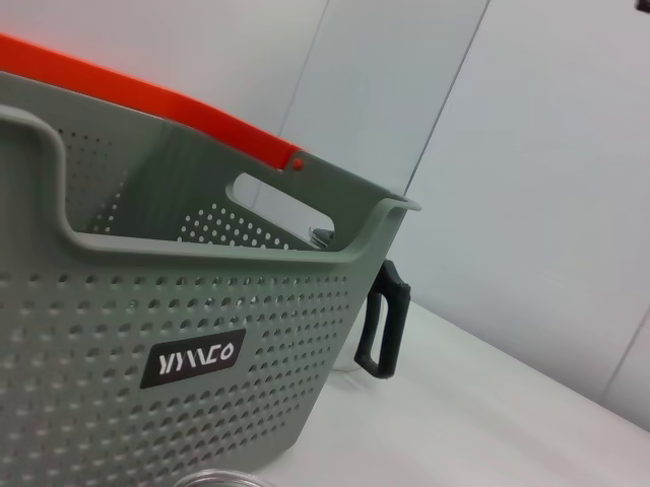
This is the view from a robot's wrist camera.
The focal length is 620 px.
In this image, the depth of the grey-green storage bin is roughly 0.268 m.
The span of the black handle @ (x=389, y=286) along its longest direction is 0.102 m.
The estimated distance from the black handle @ (x=389, y=286) to the red strip @ (x=25, y=60) is 0.342 m.
